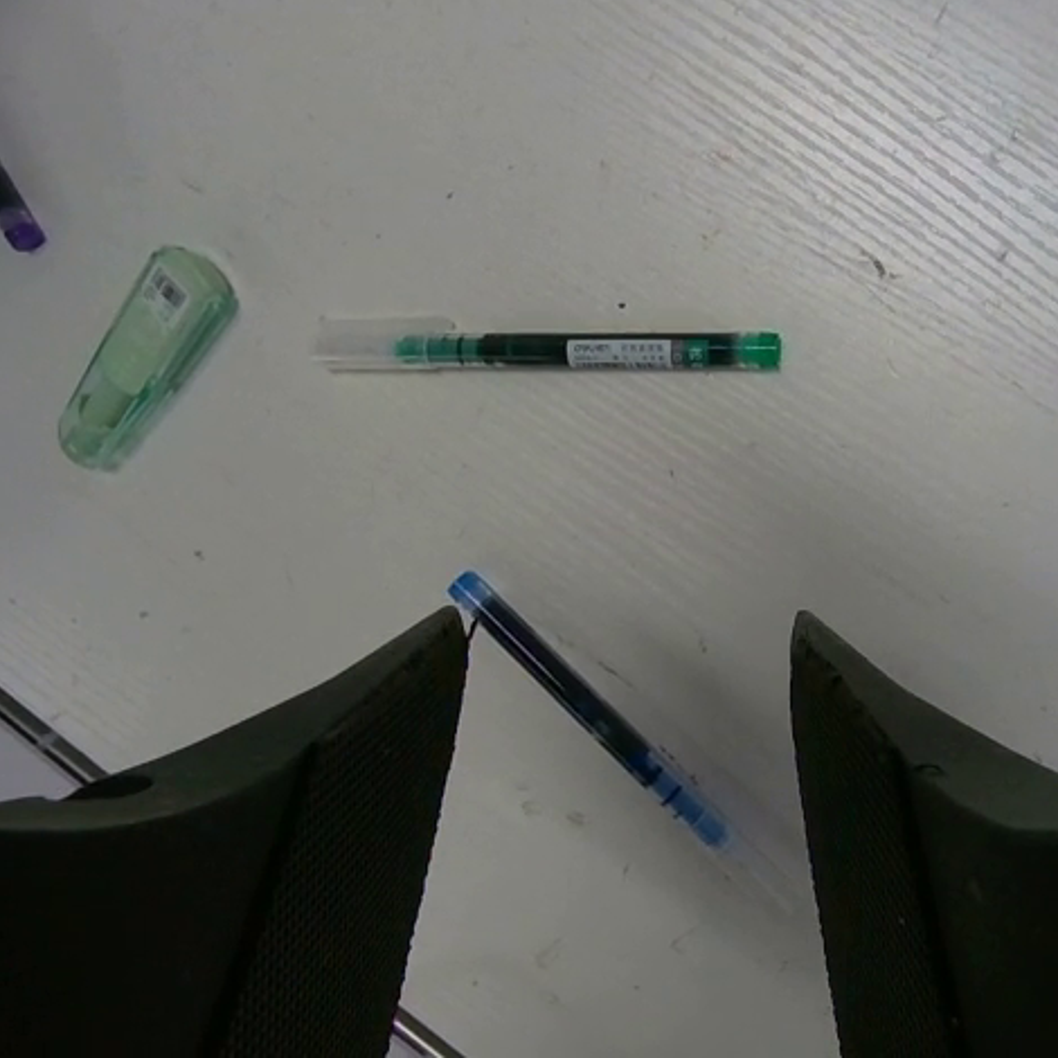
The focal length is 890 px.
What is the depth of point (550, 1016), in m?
0.298
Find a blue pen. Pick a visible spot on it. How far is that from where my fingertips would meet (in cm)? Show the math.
Where the fingertips would meet: pixel (625, 629), depth ≈ 14.9 cm
Blue pen: pixel (597, 707), depth ≈ 27.0 cm
Forward = object depth - fingertip depth = 27.0 - 14.9 = 12.1 cm
Right of the fingertips ≈ -1.4 cm
Down from the fingertips ≈ 3.7 cm
Distance = √(forward² + right² + down²) = √(12.1² + (-1.4)² + 3.7²) = 12.7 cm
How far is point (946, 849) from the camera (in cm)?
6.6
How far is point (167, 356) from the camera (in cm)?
27.8
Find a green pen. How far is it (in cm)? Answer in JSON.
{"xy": [584, 350], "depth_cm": 24.6}
